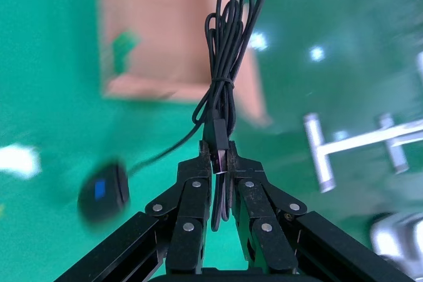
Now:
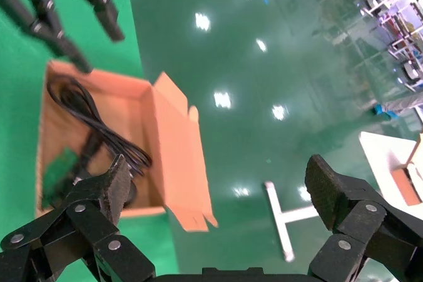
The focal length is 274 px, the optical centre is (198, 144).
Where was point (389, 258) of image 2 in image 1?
on the gripper
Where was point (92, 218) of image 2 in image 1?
on the gripper
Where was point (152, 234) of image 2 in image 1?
hidden
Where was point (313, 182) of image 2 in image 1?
on the gripper
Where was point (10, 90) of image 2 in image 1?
out of view
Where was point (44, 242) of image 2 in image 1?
on the gripper
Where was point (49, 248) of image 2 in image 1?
on the gripper
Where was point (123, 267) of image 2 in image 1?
on the gripper
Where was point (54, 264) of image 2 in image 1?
on the gripper
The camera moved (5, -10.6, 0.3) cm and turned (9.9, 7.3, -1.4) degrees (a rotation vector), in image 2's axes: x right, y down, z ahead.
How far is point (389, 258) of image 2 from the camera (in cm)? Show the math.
Same point in image 1: it moves with the camera, so can't triangulate
Depth ~ 9.5 cm
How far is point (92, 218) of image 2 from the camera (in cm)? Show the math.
Same point in image 1: it moves with the camera, so can't triangulate
Depth ~ 9.3 cm
